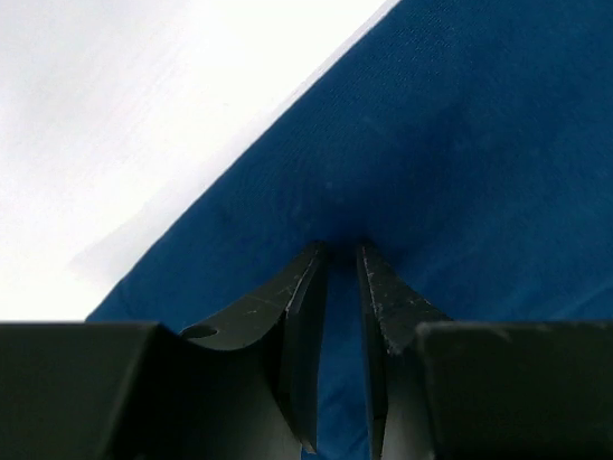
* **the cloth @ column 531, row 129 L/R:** Right.
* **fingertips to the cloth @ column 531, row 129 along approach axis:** 0.017 m.
